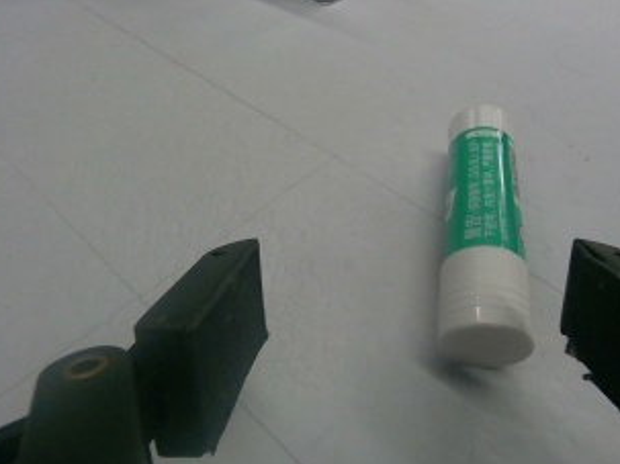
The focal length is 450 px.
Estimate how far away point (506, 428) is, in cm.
12.3
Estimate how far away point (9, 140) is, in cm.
19.4
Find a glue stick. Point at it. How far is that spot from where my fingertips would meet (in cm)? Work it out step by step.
Where the fingertips would meet: pixel (408, 277), depth ≈ 11.2 cm
Glue stick: pixel (483, 338), depth ≈ 11.9 cm
Ahead = object depth − fingertip depth = 11.9 − 11.2 = 0.7 cm
Right of the fingertips ≈ 2.1 cm
Down from the fingertips ≈ 1.7 cm
Total distance = √(ahead² + right² + down²) = √(0.7² + 2.1² + 1.7²) = 2.8 cm
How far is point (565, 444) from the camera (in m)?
0.120
